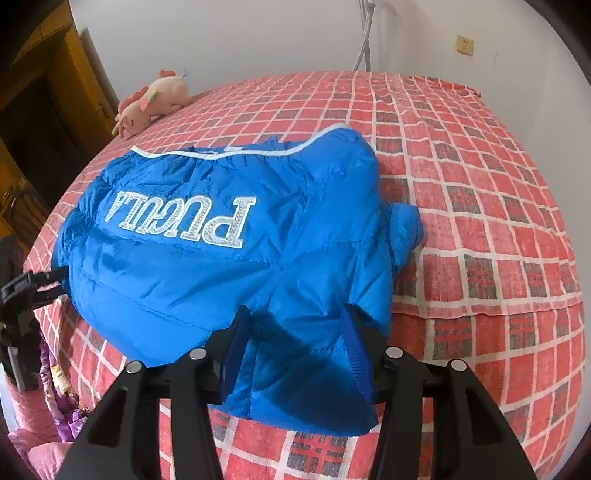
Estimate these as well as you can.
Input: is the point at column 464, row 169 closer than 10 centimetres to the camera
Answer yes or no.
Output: no
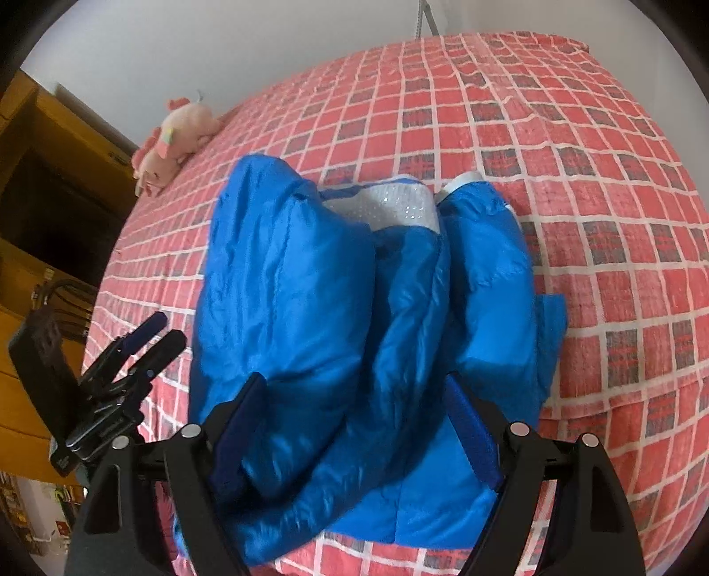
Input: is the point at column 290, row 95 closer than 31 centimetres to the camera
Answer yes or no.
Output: no
